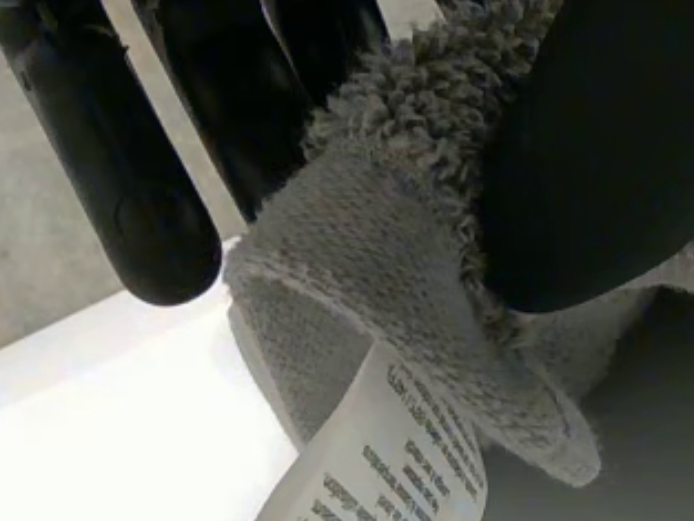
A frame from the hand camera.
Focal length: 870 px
What's the range from the camera to the spot at pixel 100,466? Roughly is fine. Spell it out. Answer: thirty-four centimetres
What's the range from the camera to the spot at pixel 78,329? Roughly is fine. Spell it out. Answer: fifty-seven centimetres
What's the range from the camera to the spot at pixel 579,519? Roughly is fine. Spell it out. Answer: eighteen centimetres
What's the range from the camera to the spot at pixel 5,200? Roughly is fine. Spell it out. Answer: fifty-nine centimetres
What's the range from the camera to the spot at pixel 67,511? Roughly is fine. Spell it out. Answer: thirty-one centimetres
What's the range from the camera to the spot at pixel 666,517? Roughly is fine. Spell it out. Answer: seventeen centimetres
The spot at pixel 41,295 — depth? Roughly is fine. Spell it out. Answer: sixty-one centimetres
